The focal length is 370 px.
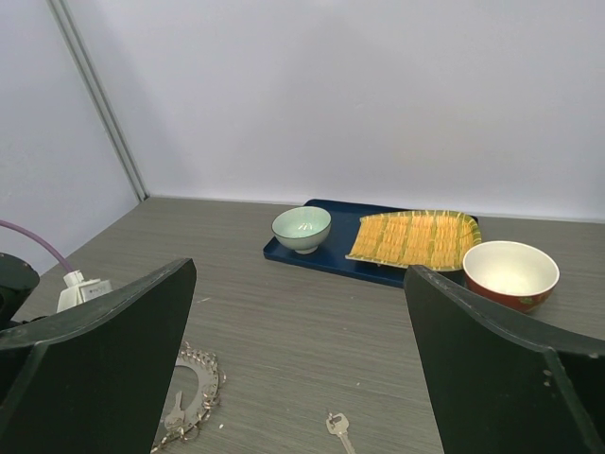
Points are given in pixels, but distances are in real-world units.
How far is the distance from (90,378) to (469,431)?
0.091 metres

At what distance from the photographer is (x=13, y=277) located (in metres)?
0.356

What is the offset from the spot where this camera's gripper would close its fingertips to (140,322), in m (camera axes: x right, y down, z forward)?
(-0.043, 0.009, -0.047)

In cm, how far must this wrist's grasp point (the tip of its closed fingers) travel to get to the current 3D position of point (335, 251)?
54.2

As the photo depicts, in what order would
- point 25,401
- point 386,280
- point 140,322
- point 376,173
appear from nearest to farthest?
1. point 25,401
2. point 140,322
3. point 386,280
4. point 376,173

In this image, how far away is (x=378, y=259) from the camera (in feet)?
1.988

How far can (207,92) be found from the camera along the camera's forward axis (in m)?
0.823

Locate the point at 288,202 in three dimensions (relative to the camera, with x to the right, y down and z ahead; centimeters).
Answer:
(-3.6, -5.7, 88.4)

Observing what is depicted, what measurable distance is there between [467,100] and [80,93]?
881 millimetres

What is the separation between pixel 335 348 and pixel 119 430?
44.1 cm

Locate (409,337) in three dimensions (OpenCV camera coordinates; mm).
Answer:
(144, 150, 503)

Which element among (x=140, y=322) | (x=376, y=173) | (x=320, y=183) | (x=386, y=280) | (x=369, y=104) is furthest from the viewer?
(x=320, y=183)

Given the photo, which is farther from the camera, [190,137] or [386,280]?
[190,137]

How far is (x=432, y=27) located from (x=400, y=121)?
16.4 cm

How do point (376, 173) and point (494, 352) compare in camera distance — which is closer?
point (494, 352)

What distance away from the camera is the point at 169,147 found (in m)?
0.955

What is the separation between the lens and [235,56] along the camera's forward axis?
2.469ft

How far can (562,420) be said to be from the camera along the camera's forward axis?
62 millimetres

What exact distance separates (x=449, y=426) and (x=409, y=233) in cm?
59.3

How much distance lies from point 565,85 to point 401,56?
10.31 inches

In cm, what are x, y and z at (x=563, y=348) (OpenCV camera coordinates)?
(4.5, 2.1, 6.3)

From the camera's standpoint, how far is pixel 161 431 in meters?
0.445

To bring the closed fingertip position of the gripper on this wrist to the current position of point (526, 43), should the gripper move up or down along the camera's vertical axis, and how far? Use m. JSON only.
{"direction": "up", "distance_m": 0.301}

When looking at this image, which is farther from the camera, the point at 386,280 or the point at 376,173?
the point at 376,173

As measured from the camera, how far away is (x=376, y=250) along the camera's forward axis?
64.2cm

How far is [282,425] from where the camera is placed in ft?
1.404

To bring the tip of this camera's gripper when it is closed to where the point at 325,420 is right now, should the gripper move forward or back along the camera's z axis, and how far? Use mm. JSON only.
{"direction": "forward", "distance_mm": 276}
